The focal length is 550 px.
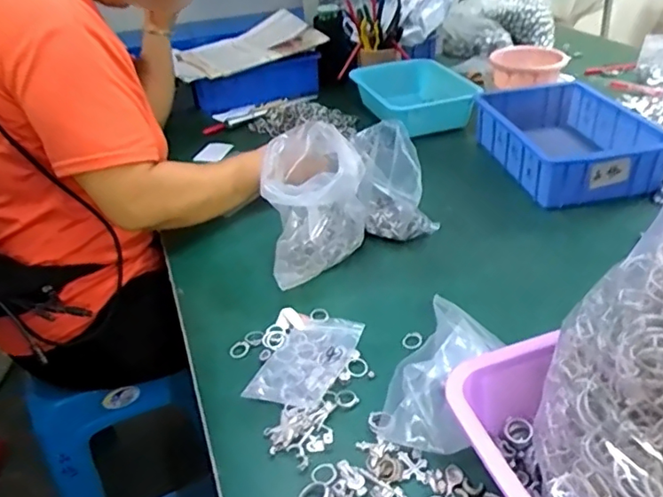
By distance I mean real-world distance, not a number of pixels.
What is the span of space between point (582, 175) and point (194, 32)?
5.573 ft

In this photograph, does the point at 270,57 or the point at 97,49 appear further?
the point at 270,57

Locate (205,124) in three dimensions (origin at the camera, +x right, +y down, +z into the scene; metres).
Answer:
(-0.255, -0.251, 1.141)

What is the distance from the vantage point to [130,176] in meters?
0.666

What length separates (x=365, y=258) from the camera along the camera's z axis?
27.99 inches

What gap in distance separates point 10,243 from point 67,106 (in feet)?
0.692

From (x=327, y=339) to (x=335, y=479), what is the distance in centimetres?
15.4

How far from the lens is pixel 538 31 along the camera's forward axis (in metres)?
1.366

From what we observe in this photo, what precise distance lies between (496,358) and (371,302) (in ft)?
0.744

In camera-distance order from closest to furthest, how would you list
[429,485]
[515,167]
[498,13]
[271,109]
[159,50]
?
[429,485]
[515,167]
[159,50]
[271,109]
[498,13]

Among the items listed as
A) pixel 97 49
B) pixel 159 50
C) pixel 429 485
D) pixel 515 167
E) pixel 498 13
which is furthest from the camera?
pixel 498 13

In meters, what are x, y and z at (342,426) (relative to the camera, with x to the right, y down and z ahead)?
(0.010, 0.159, 0.495)

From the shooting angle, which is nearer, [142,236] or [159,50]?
[142,236]

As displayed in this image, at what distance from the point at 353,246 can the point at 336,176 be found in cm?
13.8

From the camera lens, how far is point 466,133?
3.384 ft

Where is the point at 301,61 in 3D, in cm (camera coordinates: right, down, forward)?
(-6.4, -39.8, 118.9)

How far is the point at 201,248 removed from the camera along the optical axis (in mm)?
777

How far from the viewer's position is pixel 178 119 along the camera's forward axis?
1.117 metres

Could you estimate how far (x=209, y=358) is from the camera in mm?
575

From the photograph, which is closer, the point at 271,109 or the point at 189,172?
the point at 189,172

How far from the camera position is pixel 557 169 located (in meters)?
0.738

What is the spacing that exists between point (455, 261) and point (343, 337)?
226 millimetres

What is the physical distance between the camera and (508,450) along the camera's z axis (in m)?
0.436
